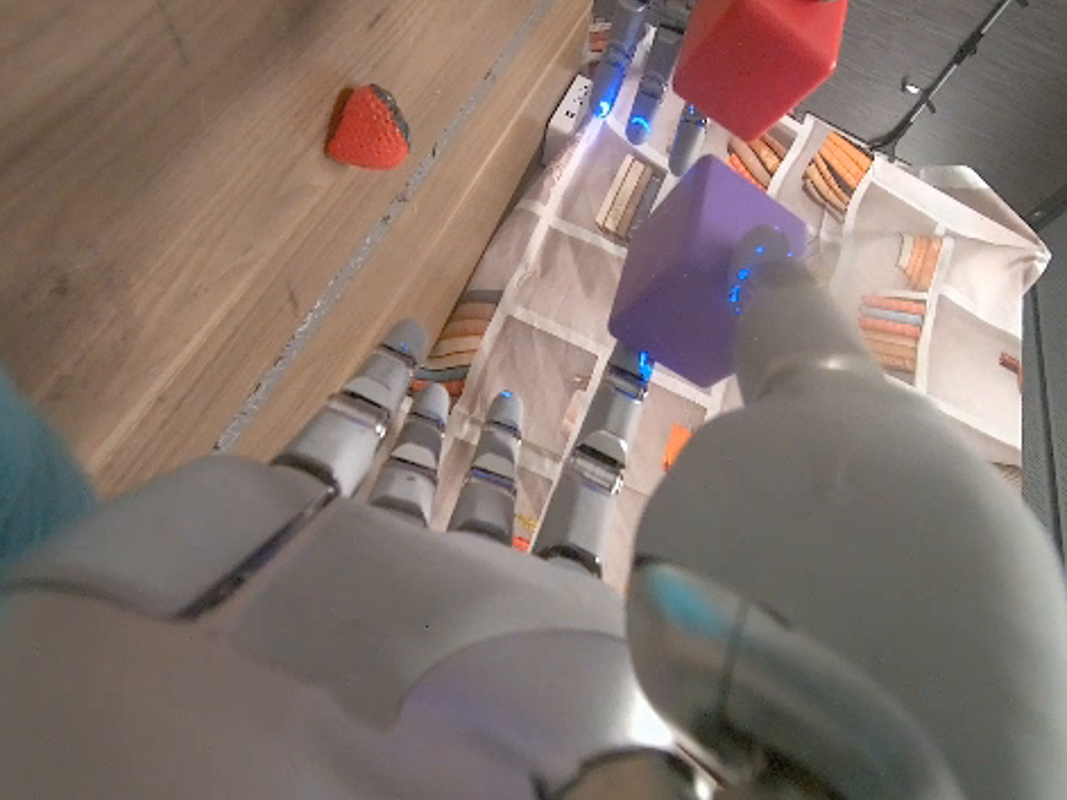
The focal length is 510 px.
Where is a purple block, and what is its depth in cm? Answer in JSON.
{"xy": [707, 270], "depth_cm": 12.2}
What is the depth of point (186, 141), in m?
0.215
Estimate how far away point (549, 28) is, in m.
0.608
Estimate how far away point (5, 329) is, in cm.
17.7
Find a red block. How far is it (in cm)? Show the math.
Pixel: (755, 50)
Endpoints: (676, 62), (837, 62)
Span in the image = 837 - 676 = 161 px
Physical span ≈ 5.3 cm
Depth = focal length × physical span / span in the image = 510 × 5.3 / 161 = 16.8 cm
